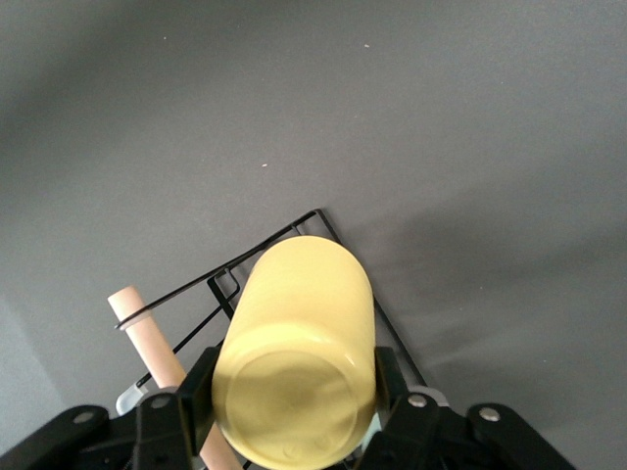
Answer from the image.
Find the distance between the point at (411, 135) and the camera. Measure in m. ~0.306 m
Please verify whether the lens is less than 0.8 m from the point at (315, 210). yes
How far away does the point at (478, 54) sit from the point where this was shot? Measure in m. ~0.285 m
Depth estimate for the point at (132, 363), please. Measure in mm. ~408 mm
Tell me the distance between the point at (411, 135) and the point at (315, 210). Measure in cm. ~10.1 cm
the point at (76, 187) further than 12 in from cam yes
